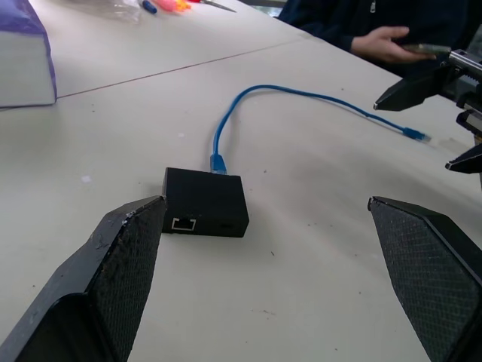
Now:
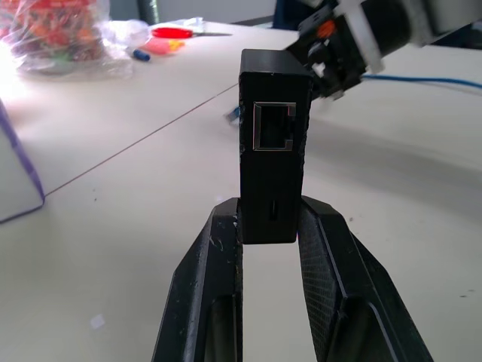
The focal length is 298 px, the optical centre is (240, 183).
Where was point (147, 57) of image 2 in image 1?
[154, 10]
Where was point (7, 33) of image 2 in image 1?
out of view
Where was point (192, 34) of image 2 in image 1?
[200, 0]
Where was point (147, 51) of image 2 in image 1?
[155, 4]
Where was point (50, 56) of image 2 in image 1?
out of view
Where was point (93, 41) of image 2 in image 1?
out of view
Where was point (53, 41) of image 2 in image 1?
out of view
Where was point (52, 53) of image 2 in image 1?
out of view
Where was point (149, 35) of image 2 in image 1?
out of view
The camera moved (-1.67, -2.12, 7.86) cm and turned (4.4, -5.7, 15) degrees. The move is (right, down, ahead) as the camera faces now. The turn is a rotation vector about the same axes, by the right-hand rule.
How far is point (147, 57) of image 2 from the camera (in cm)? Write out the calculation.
Same point in image 1: (154, 10)
Lens distortion: small
Without the rotation = (154, 10) rotated by (-4.4, 5.7, -15) degrees = (152, 66)
Shift in y = 66 - 57 = 9 px, too small to triangulate
Depth by eye ≈ 40.4 cm
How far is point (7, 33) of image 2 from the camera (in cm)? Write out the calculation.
Same point in image 1: out of view, so can't triangulate
Depth by eye ≈ 32.5 cm
